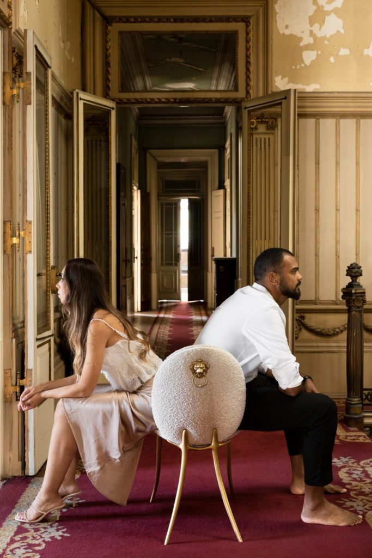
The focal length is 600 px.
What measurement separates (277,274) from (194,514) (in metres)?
1.20

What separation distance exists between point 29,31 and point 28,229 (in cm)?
108

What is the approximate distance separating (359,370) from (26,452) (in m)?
2.44

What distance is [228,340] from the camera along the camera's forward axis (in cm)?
280

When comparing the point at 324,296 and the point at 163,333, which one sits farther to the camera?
the point at 163,333

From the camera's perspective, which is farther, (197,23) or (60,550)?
(197,23)

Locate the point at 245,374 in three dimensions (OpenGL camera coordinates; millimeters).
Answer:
(283, -449, -2850)

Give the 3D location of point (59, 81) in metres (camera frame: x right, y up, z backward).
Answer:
(-0.94, 1.47, -4.48)

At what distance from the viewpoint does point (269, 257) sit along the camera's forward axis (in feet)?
9.57

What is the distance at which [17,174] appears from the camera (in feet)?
11.7

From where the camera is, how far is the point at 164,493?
10.2ft

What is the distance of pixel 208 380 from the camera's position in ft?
8.17

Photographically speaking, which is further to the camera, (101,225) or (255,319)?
(101,225)

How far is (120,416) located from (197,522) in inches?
23.6

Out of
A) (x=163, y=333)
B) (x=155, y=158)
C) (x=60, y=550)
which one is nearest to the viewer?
(x=60, y=550)

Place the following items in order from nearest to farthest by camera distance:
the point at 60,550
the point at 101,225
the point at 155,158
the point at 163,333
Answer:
the point at 60,550 < the point at 101,225 < the point at 163,333 < the point at 155,158

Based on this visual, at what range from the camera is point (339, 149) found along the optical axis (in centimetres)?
537

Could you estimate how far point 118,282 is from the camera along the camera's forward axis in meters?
8.08

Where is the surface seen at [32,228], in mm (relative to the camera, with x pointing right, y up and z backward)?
(-846, 279, -3338)

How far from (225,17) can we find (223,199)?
6.34 meters

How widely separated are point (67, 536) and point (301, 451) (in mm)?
1225

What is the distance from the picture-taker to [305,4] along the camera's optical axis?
527cm

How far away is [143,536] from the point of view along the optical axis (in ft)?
8.52
